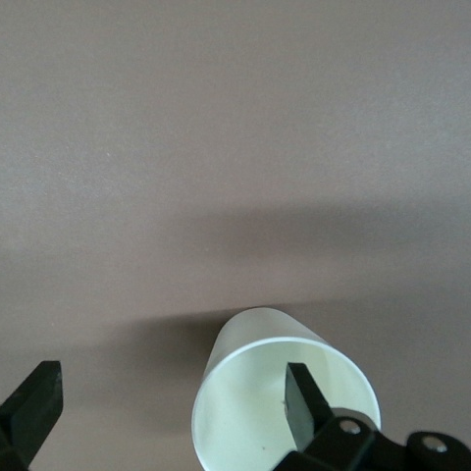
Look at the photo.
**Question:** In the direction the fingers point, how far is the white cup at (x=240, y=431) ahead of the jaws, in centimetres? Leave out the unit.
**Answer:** 2.9

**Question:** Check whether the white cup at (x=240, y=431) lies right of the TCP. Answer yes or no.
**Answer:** Yes

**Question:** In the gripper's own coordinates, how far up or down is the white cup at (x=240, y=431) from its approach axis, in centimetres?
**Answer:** 4.0 down

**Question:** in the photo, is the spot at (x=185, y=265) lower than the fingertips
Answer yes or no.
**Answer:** No

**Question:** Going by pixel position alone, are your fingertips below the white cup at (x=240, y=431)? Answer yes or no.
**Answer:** No

